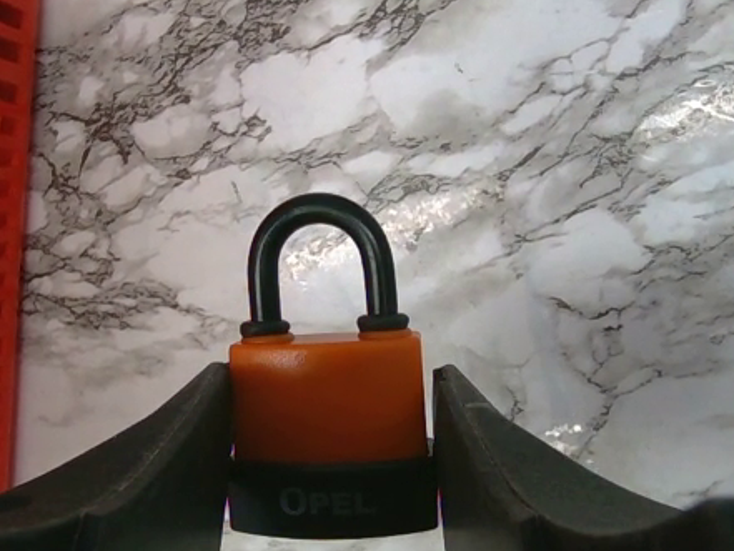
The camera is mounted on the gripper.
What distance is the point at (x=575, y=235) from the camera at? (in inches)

About 10.0 inches

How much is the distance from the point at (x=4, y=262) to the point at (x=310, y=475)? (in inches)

About 9.4 inches

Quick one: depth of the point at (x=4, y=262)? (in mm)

About 304 millimetres

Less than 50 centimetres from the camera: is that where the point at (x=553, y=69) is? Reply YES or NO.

YES

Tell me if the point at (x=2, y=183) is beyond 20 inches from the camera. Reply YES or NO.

NO

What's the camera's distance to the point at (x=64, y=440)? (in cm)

About 33.2 centimetres

